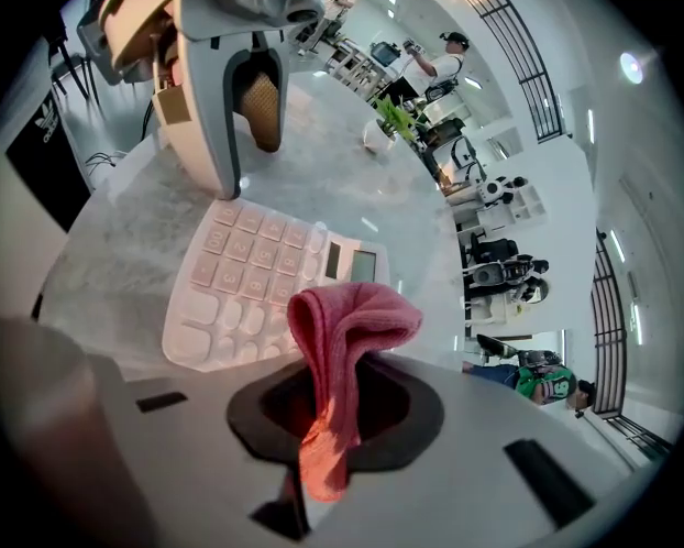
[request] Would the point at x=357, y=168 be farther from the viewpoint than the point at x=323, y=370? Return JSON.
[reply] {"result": true}
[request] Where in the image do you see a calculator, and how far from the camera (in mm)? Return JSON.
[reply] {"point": [249, 280], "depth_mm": 100}
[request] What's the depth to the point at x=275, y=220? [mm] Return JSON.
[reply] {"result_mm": 117}
